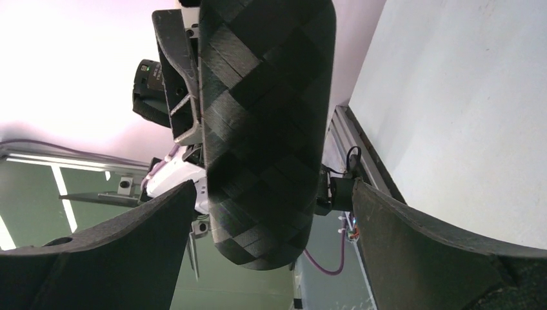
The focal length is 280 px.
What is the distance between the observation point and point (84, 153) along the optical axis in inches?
32.33

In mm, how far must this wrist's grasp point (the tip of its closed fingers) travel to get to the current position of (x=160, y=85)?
190

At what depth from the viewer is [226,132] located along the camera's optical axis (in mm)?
128

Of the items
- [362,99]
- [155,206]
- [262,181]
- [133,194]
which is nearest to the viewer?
[155,206]

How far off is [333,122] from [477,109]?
47.5cm

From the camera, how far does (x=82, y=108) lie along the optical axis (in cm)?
73.0

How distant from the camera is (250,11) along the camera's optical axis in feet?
0.356

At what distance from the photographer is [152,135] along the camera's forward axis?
787 mm

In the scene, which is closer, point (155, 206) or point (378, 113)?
point (155, 206)

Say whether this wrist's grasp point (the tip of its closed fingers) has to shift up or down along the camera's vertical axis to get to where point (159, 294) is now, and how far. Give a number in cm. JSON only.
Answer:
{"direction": "down", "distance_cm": 3.4}

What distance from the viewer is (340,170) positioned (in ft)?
2.178

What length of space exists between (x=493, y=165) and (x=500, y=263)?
284 mm

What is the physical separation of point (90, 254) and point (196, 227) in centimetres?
57.3

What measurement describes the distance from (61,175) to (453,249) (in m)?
1.112

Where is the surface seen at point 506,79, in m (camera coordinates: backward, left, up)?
(-0.272, -0.228, 0.075)

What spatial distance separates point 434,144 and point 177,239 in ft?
1.159

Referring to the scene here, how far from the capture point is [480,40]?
0.310m

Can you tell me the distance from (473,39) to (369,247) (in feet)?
1.075

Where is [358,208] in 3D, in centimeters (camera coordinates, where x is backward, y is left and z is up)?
(-13.5, -4.0, -2.6)

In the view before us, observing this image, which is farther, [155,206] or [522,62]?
[522,62]

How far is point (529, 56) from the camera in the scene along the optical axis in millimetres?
254

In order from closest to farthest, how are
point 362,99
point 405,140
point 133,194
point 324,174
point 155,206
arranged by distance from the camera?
point 155,206
point 405,140
point 324,174
point 362,99
point 133,194

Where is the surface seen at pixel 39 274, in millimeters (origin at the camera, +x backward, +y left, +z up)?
(-50, 43, -22)

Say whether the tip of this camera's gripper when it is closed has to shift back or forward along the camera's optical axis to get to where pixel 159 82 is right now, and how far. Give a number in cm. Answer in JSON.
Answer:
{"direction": "forward", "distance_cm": 12.6}

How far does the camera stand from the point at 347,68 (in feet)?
2.301

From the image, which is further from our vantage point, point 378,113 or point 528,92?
point 378,113

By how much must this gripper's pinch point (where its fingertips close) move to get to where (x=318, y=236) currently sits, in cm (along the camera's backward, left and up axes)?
(-62.5, -12.0, -20.8)
